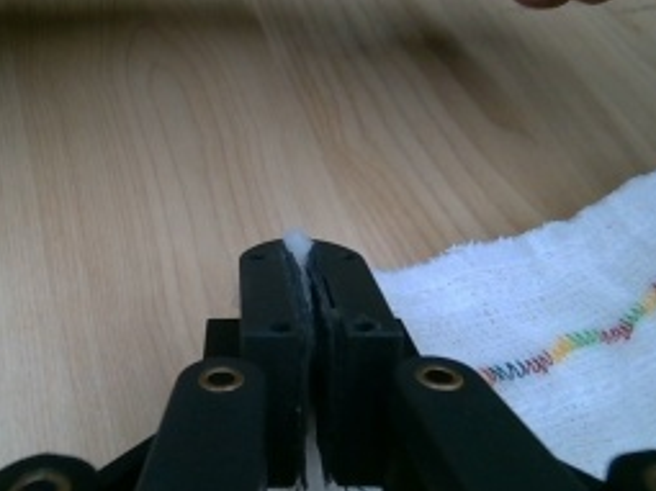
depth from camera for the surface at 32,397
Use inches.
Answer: Measured from the camera, the surface at 32,397 is 5 in away.
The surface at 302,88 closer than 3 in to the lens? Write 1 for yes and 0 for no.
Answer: 0
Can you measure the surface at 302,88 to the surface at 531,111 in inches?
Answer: The surface at 302,88 and the surface at 531,111 sit about 4 in from each other.
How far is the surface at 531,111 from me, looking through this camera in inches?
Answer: The estimated depth of the surface at 531,111 from the camera is 9 in.
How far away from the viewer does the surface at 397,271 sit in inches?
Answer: Seen from the camera, the surface at 397,271 lies at a depth of 7 in.
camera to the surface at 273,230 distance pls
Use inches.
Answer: The depth at the surface at 273,230 is 7 in.
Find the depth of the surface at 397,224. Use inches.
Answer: Seen from the camera, the surface at 397,224 lies at a depth of 7 in.
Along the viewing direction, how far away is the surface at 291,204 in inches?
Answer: The surface at 291,204 sits 7 in from the camera.
